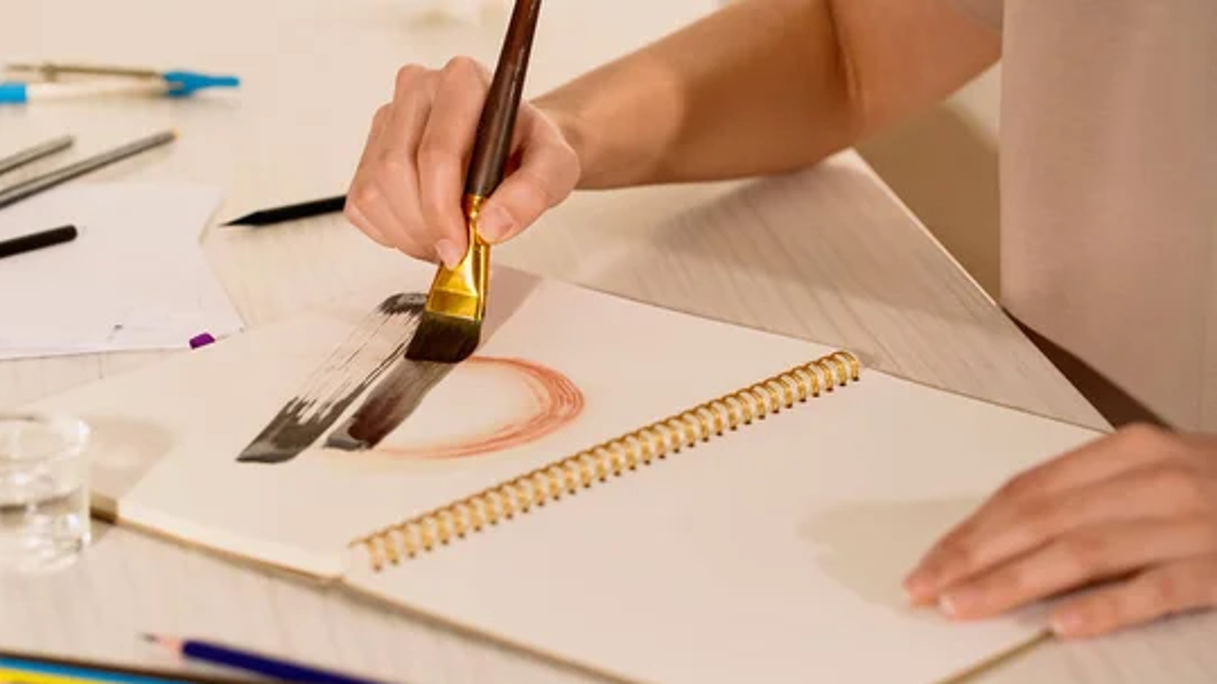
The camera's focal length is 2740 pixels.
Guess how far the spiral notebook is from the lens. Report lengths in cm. About 97.8 centimetres
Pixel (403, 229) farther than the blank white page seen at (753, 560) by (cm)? About 22.8 centimetres
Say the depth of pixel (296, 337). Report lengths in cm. About 112.4 centimetres
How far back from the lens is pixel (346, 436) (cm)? About 101.9 centimetres
